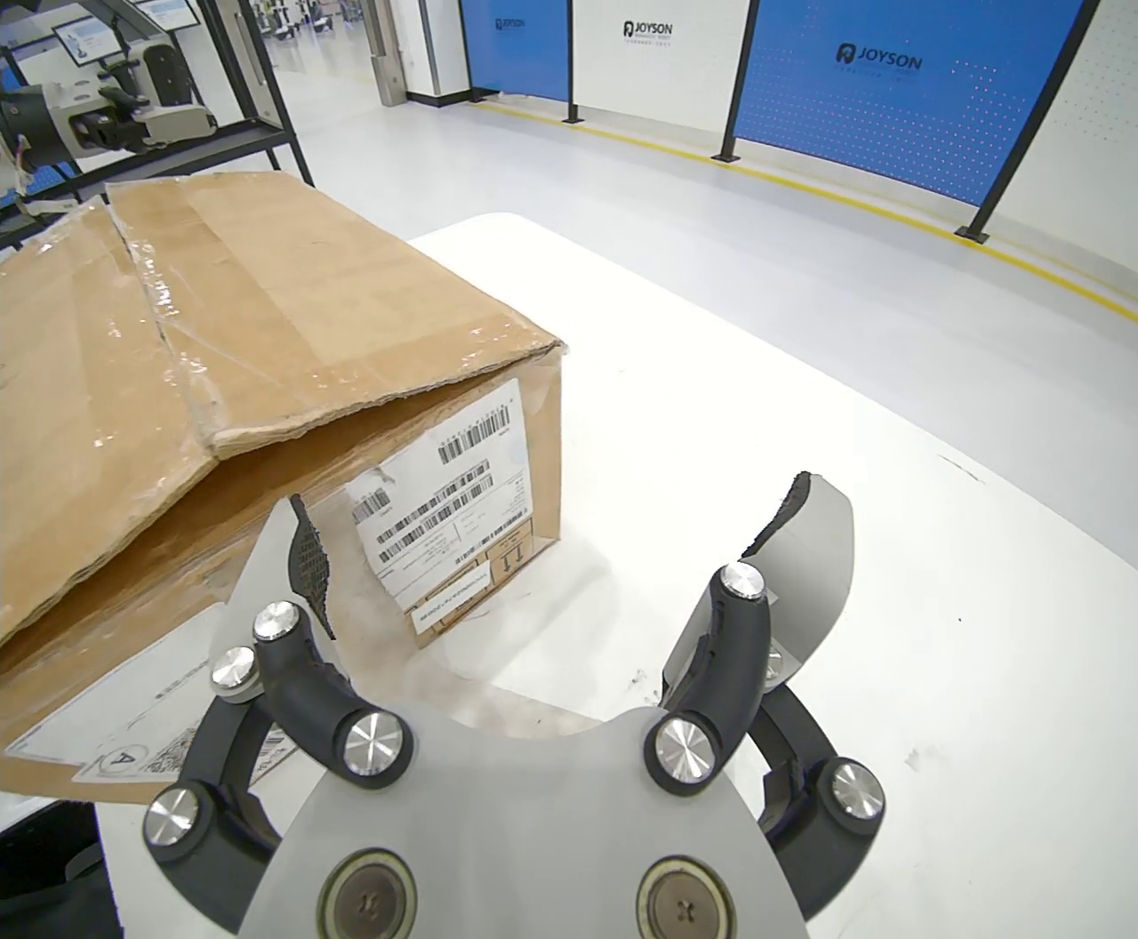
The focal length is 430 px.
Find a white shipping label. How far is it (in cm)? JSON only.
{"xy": [452, 490], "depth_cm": 17.9}
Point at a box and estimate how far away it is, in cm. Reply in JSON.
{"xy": [211, 347], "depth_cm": 15.2}
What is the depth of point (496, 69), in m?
3.321
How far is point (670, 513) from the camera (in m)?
0.297
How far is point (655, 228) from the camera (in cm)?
198.8
